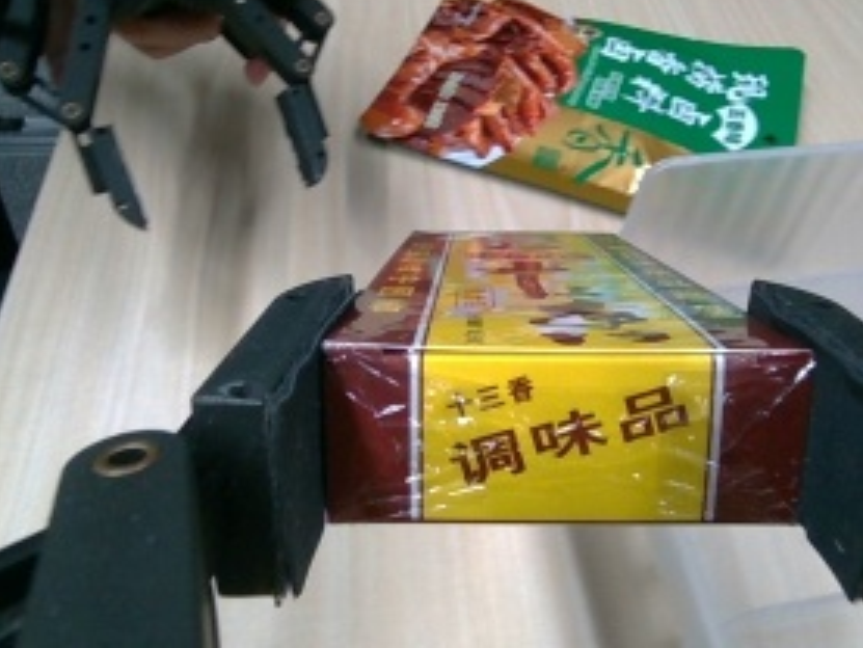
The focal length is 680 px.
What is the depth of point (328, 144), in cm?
36.5
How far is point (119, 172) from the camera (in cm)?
24.4
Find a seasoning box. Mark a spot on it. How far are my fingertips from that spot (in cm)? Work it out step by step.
Where the fingertips would meet: pixel (535, 313), depth: about 11.2 cm
Seasoning box: pixel (559, 390), depth: about 7.5 cm
Ahead = object depth - fingertip depth = 7.5 - 11.2 = -3.7 cm
Right of the fingertips: about 0.0 cm
Down from the fingertips: about 0.6 cm
Distance = sqrt(ahead^2 + right^2 + down^2) = sqrt((-3.7)^2 + 0.0^2 + 0.6^2) = 3.7 cm
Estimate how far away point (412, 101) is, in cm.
37.9
